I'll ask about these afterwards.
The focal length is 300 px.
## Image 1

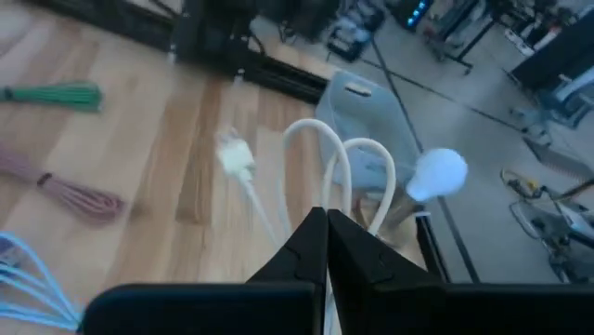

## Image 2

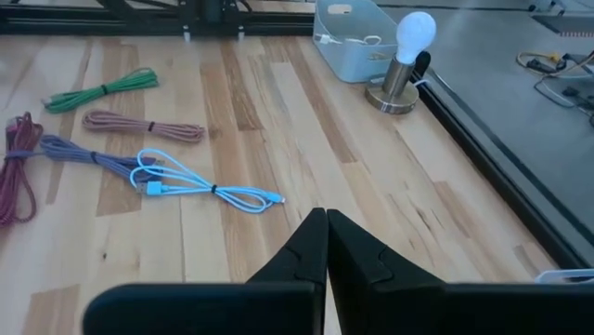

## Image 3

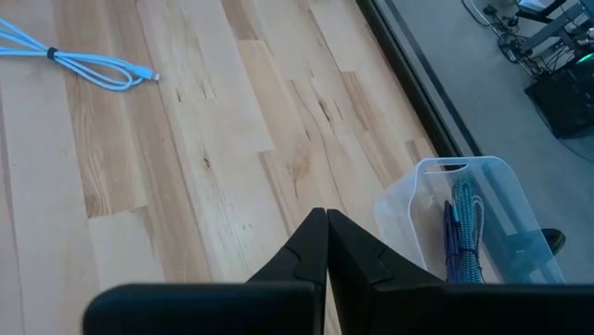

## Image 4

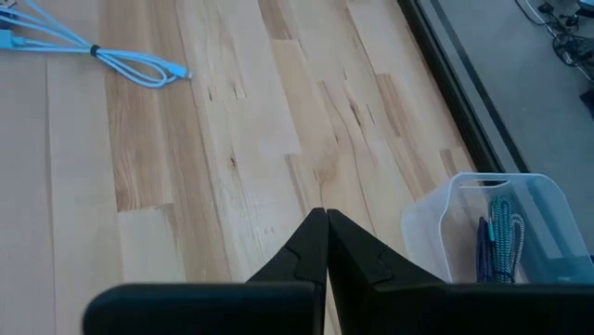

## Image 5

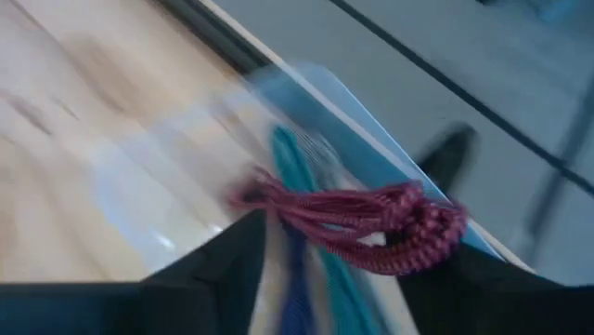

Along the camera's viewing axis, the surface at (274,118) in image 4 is 32 cm out.
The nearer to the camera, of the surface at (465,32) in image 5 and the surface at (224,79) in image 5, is the surface at (224,79) in image 5.
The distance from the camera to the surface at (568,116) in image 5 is 173 cm.
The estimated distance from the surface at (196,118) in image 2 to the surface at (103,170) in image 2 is 15 cm.
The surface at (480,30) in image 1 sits 455 cm from the camera.
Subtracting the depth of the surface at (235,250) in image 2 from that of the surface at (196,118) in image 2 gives 13 cm.
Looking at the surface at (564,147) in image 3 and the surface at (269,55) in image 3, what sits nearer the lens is the surface at (269,55) in image 3.
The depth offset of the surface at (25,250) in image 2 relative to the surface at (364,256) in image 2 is 23 cm.
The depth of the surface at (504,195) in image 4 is 32 cm.
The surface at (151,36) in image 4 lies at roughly 32 cm from the camera.
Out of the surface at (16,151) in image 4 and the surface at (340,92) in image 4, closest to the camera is the surface at (16,151) in image 4.
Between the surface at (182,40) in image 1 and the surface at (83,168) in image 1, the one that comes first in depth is the surface at (83,168) in image 1.
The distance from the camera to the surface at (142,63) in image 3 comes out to 31 cm.
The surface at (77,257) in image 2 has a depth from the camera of 30 cm.
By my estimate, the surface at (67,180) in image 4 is 24 cm from the camera.
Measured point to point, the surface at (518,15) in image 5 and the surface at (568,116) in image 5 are 91 cm apart.
